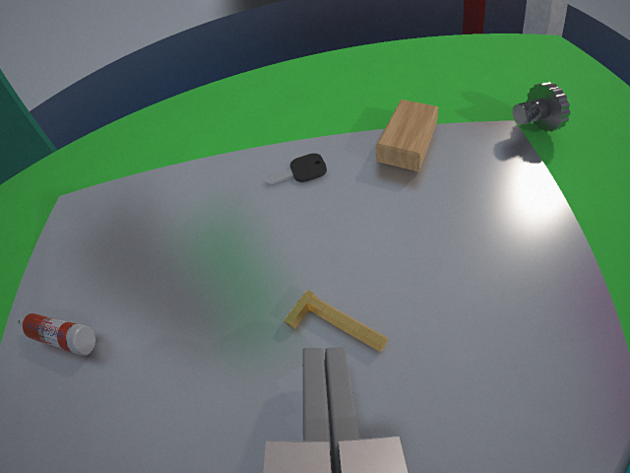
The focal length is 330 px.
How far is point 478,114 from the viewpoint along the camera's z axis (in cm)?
23.0

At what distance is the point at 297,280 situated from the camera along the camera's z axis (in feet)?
0.553

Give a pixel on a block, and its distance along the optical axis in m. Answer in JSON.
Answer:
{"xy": [408, 135], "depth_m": 0.197}

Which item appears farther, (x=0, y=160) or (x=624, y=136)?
(x=0, y=160)

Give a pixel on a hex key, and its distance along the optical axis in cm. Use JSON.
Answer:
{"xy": [335, 319], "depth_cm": 14.6}

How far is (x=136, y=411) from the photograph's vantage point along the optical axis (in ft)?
0.445

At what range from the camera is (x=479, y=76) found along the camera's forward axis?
0.871 ft

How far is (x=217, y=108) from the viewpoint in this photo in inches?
11.56

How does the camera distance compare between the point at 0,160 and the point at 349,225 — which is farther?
the point at 0,160

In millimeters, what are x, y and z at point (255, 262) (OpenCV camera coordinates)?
(-33, 15, 179)

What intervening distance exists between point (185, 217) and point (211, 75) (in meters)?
2.535

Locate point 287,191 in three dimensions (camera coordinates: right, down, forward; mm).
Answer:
(-17, -29, 207)

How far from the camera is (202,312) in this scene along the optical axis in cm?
16.5

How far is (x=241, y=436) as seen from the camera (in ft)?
0.411

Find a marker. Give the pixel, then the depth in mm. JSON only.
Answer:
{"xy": [59, 333], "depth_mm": 148}

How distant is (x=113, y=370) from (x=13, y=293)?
0.552 ft

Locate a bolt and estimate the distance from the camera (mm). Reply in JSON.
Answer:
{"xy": [543, 107], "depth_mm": 187}

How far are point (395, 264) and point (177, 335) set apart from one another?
0.400 feet

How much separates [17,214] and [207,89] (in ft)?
0.915

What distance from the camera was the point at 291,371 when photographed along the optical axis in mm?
141

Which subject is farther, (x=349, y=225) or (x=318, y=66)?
(x=318, y=66)
